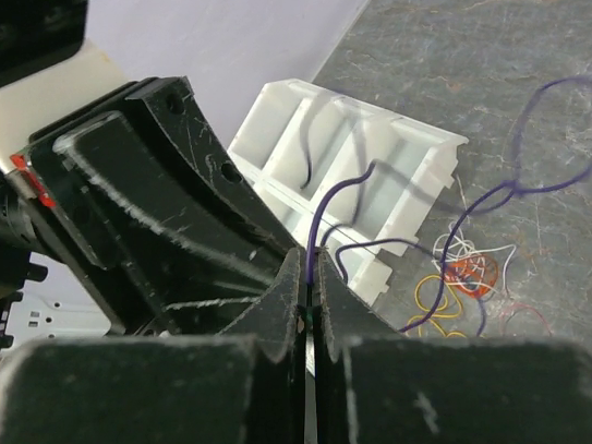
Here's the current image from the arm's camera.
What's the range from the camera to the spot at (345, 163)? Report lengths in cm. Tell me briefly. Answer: 56.6 centimetres or so.
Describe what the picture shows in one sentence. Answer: A close-up from a robot gripper shows a purple cable at its dark fingertips, with white compartmented trays and a few loose white, yellow and red cables on a grey surface behind.
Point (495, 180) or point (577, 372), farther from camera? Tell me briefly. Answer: Point (495, 180) is further away.
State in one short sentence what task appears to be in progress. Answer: The gripper seems to be handling a purple cable, perhaps to sort it into a white tray.
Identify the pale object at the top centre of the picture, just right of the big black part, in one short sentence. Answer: It is a white plastic tray divided into compartments.
